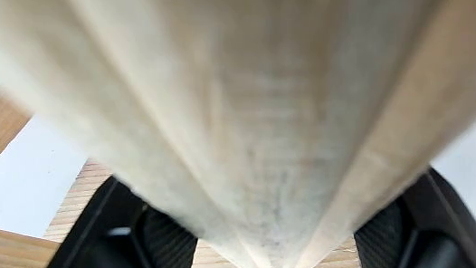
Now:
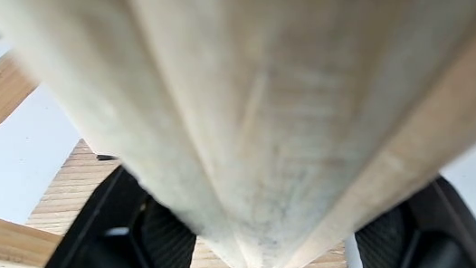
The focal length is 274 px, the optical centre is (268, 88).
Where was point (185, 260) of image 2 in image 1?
on the gripper
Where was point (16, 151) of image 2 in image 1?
[54, 176]
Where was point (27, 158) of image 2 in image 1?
[65, 182]
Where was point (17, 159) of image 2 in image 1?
[55, 184]
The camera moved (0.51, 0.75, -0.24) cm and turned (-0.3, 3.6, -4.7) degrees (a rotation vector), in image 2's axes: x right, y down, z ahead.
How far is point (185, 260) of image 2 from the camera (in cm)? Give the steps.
In image 1: it moves with the camera, so can't triangulate
Depth ≈ 7.1 cm
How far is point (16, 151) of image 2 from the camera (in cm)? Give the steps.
In image 1: (54, 176)
Lens distortion: small
With the camera's turn undone = (54, 176) rotated by (0.3, -3.6, 4.7) degrees = (18, 160)
Shift in y = 160 − 151 = 9 px, too small to triangulate
Depth ≈ 27.5 cm
